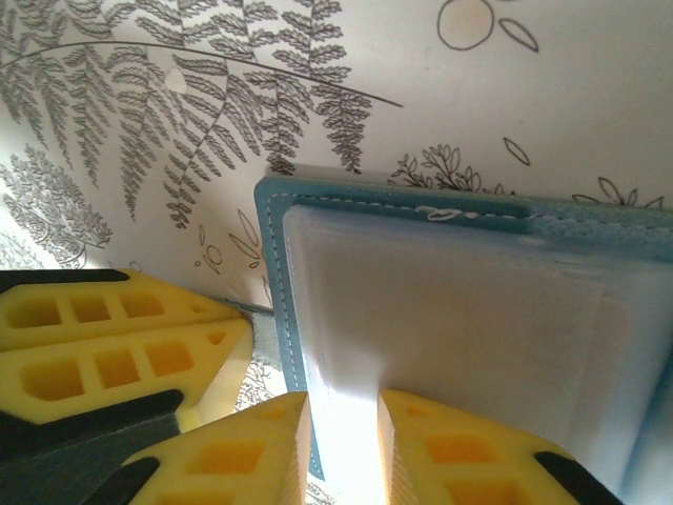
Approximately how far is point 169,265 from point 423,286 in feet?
0.30

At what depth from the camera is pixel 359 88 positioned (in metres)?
0.07

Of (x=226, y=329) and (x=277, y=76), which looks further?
(x=226, y=329)

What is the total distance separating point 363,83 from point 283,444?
0.06 metres

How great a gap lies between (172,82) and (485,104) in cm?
7.3

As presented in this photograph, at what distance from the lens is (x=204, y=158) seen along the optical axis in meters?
0.10

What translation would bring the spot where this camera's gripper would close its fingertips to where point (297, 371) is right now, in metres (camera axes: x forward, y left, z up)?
(0.022, 0.013, 0.002)

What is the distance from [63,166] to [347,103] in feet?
0.38

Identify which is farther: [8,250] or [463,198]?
[8,250]

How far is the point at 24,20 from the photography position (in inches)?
4.56

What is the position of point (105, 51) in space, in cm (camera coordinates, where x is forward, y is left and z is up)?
(10.5, 6.0, 5.2)

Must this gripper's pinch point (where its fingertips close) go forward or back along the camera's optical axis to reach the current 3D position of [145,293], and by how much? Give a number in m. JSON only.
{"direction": "forward", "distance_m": 0.020}

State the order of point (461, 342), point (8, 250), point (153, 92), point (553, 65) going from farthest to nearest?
point (8, 250) > point (153, 92) > point (461, 342) > point (553, 65)

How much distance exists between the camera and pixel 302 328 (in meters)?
0.10

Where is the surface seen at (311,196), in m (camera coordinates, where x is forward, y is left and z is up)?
(0.088, 0.006, 0.012)

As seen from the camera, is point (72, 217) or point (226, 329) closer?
point (226, 329)

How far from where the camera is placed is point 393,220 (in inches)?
3.11

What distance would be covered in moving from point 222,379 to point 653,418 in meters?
0.09

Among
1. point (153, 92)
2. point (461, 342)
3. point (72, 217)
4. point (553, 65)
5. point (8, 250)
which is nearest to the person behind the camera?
point (553, 65)

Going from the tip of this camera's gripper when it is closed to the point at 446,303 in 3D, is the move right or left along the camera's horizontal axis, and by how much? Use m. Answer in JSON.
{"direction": "right", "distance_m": 0.019}

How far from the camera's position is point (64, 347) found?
0.288ft

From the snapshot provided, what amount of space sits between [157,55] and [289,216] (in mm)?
51

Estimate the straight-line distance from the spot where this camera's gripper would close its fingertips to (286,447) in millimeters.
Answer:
30

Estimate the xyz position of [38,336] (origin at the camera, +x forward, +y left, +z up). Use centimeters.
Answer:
(8.8, 6.6, -1.8)

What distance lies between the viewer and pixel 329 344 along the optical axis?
0.328ft

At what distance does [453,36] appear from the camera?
0.209 feet

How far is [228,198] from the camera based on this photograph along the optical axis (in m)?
0.11
